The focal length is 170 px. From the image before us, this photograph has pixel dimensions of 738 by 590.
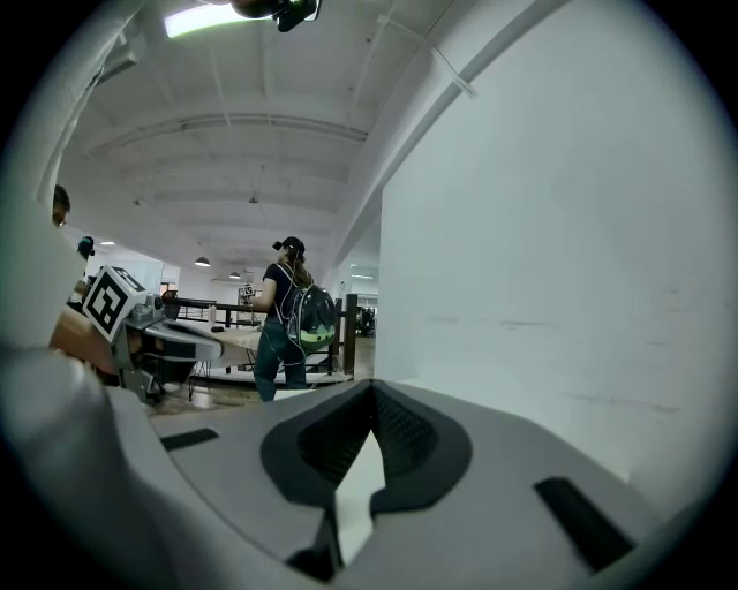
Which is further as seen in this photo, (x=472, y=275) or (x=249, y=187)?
(x=249, y=187)

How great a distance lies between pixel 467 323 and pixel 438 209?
0.525 metres

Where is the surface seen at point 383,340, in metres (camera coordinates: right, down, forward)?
(0.078, 0.324, 1.181)

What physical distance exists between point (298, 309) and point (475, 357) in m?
1.056

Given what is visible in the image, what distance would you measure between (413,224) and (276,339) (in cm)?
117.3

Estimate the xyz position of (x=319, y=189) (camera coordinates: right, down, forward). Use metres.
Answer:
(-1.199, -2.405, 3.558)

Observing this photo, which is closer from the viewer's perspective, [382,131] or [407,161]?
[407,161]

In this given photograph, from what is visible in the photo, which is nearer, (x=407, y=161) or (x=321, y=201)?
(x=407, y=161)

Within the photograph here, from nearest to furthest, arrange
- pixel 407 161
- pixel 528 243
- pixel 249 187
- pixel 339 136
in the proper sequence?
pixel 528 243 → pixel 407 161 → pixel 339 136 → pixel 249 187

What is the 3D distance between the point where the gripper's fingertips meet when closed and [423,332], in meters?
0.721

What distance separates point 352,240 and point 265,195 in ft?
9.121

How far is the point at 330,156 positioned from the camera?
8.696 feet

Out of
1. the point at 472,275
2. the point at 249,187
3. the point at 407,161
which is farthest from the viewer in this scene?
the point at 249,187

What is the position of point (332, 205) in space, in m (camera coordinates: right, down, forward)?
(-1.025, -2.298, 4.175)

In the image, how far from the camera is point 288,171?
2.890 m

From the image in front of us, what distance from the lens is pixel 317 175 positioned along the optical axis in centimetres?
304.7

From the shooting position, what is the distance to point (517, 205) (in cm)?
38.5

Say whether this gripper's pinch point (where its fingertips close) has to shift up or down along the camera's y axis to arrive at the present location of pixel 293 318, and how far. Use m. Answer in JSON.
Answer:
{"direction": "down", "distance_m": 0.117}

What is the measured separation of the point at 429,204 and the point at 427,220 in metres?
0.085

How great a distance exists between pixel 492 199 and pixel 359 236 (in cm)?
235.5

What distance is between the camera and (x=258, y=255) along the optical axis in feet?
16.559

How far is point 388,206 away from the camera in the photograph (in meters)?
1.314

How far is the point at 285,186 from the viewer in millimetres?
3308

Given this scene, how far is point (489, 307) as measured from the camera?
0.474 m

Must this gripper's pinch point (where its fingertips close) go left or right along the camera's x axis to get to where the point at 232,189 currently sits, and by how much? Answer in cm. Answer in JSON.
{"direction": "left", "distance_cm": 324.3}

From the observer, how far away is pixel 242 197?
336.5 centimetres

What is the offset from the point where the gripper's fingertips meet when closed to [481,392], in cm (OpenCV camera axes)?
(35.0, 25.7, 34.3)
